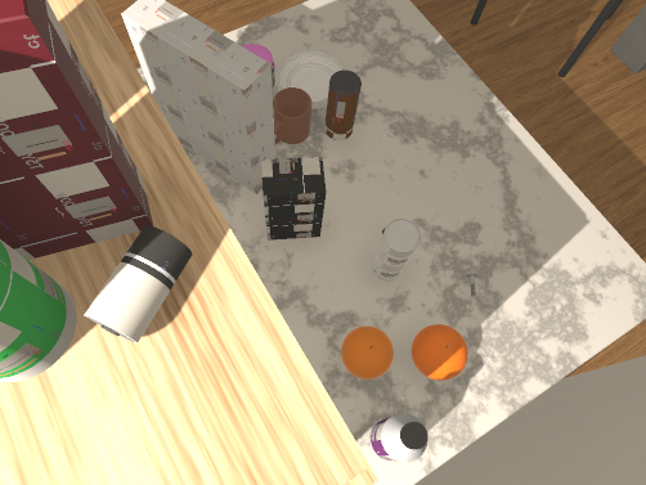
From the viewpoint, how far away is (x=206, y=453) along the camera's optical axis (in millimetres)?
272

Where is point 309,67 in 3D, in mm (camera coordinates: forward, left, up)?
(991, 27, 348)

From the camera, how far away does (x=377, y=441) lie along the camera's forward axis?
66.2 cm

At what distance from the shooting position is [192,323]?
30.0cm

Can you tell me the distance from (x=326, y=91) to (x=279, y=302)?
43.3 centimetres

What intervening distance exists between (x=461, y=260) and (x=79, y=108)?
2.398 ft

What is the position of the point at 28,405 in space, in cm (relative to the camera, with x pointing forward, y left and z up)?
(27.6, 16.5, -9.1)

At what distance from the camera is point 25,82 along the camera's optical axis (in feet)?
0.625

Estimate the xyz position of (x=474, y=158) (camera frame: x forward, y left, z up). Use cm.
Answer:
(93.6, -28.3, 15.7)

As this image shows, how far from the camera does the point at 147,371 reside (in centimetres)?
28.7

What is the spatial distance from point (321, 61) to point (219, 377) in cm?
82.8

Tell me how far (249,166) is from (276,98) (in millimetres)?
150

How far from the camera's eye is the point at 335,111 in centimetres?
85.6

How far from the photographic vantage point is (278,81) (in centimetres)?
95.3

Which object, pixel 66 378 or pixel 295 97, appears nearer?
pixel 66 378

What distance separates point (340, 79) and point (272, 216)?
25.9cm

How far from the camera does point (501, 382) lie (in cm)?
77.5

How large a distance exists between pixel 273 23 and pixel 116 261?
34.04 inches

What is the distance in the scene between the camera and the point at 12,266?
229 millimetres
